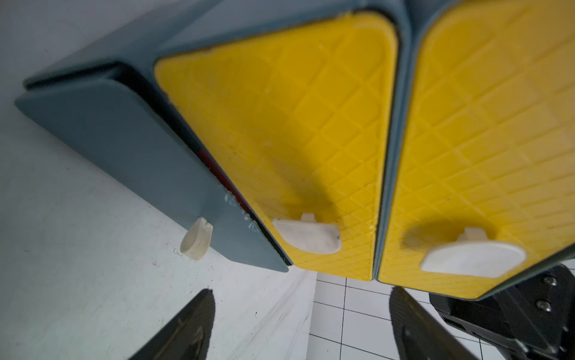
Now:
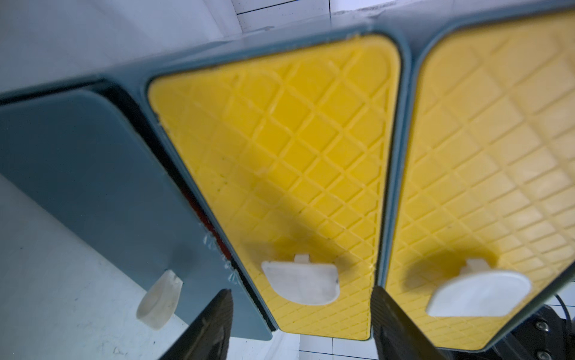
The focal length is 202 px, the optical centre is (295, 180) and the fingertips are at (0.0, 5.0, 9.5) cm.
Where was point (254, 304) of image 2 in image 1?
[272, 246]
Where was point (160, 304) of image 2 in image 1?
[197, 242]
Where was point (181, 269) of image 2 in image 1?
[210, 216]
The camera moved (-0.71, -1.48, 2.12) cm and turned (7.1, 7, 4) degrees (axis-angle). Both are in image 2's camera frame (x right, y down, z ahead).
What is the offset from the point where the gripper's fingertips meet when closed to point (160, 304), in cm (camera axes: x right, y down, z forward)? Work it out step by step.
In image 1: (197, 242)
Lens distortion: small, but non-square pixels can throw off triangulation
Depth ≈ 10.2 cm
Right of the camera ≈ -6.9 cm
Down from the camera ≈ 5.9 cm
Offset = (right, down, depth) - fingertips = (-6.9, 5.9, 10.2) - (0.0, 5.0, 9.5) = (-6.9, 0.9, 0.7) cm
Between the fingers? no
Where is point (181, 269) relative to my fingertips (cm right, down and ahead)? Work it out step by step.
In image 1: (210, 216)
Lens distortion: small, but non-square pixels can throw off triangulation
Depth ≈ 11.1 cm
Right of the camera ≈ -6.3 cm
Down from the camera ≈ 4.6 cm
Offset = (right, down, depth) - fingertips = (-6.3, 4.6, 11.1) - (0.0, 5.0, 9.5) = (-6.3, -0.4, 1.6) cm
Between the fingers? no
